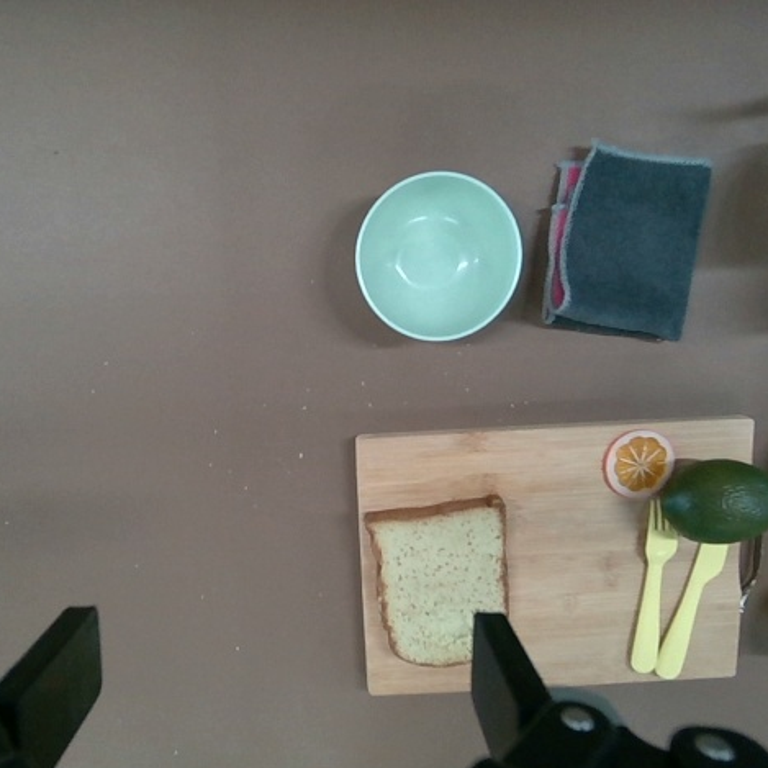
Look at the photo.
With the gripper as reference, the bread at (441, 585) sits to the right.
